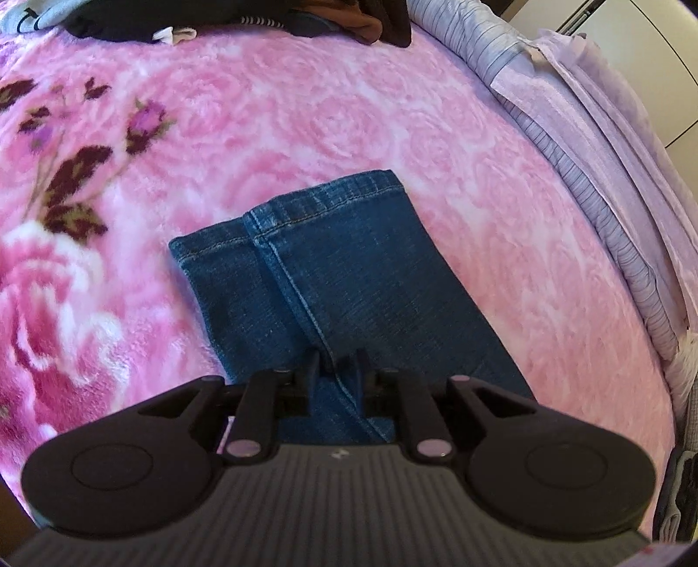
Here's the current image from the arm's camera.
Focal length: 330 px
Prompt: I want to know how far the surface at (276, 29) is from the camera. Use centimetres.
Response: Approximately 29.5 cm.

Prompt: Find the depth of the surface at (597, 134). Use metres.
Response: Approximately 0.419 m.

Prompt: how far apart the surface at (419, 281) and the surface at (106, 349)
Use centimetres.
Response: Approximately 18.4 cm.

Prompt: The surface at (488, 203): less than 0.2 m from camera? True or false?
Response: False.

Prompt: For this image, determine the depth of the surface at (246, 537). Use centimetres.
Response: Approximately 3.8 cm.

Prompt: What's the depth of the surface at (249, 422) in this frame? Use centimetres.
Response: Approximately 7.0 cm.

